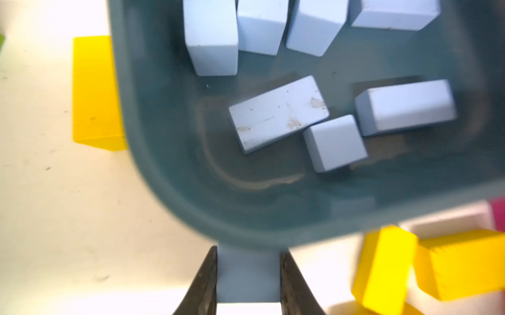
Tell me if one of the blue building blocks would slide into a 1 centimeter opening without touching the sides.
no
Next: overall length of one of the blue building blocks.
6.1 centimeters
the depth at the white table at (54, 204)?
11.2 centimeters
